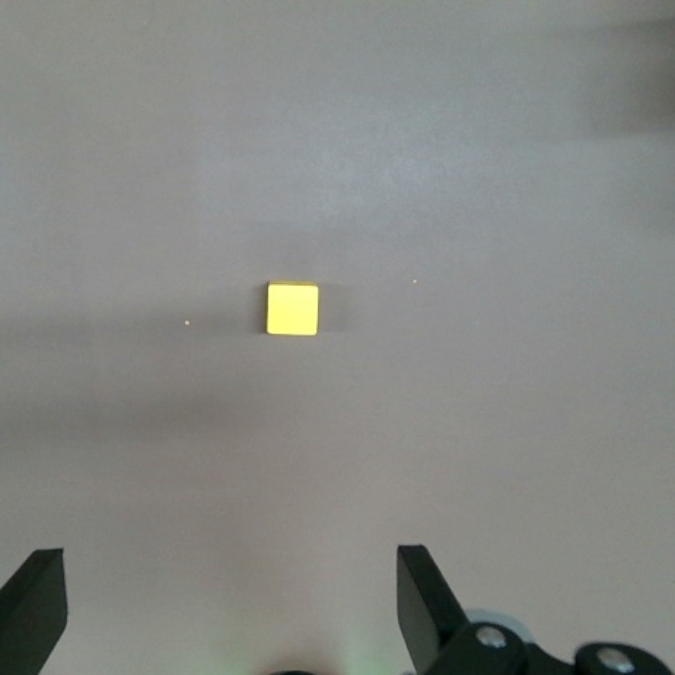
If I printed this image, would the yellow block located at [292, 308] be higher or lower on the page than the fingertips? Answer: higher
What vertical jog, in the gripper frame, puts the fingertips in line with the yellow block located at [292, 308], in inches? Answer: 2.2 up
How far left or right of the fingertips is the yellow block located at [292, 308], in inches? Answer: 1.5 to the right
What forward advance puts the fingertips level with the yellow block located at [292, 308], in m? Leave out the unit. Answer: 0.409
